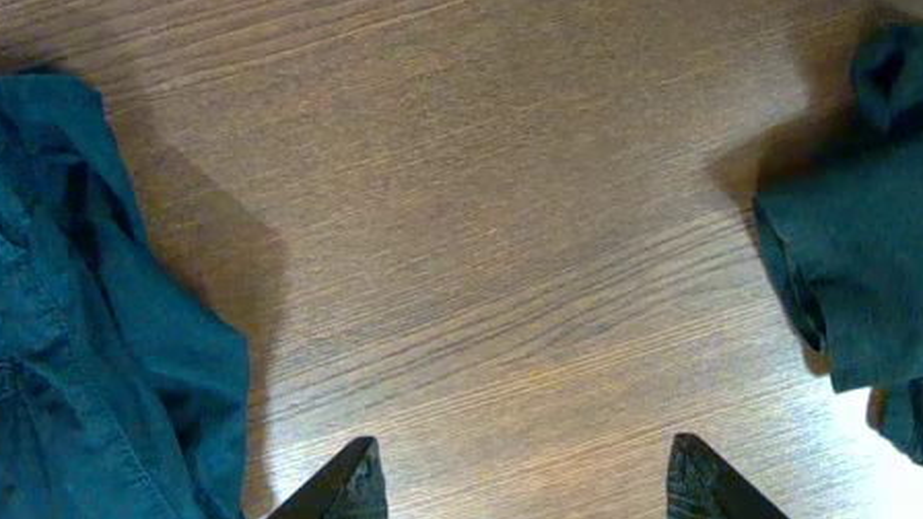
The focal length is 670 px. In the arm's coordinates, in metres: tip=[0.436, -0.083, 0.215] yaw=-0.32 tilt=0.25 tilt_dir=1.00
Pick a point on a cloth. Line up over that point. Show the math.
Cloth: pixel (60, 377)
Spot straight below the gripper: (500, 204)
Offset right in the image: about -0.179 m
Offset up in the image: about -0.064 m
Image right, in the arm's axes = (cos(yaw), sin(yaw)) = (cos(-0.32), sin(-0.32)) = (0.949, -0.315)
Image up, in the arm's axes = (-sin(yaw), cos(yaw)) = (0.315, 0.949)
Move = offset right * image right + offset up * image up = -0.179 * (0.949, -0.315) + (-0.064) * (0.315, 0.949) = (-0.190, -0.004) m
Target = tip + move = (0.436, -0.083) + (-0.190, -0.004) = (0.246, -0.087) m
Length of the move = sqrt((-0.190)^2 + (-0.004)^2) = 0.190 m
Lined up already (within 0.02 m)? 0.190 >= 0.02, so no
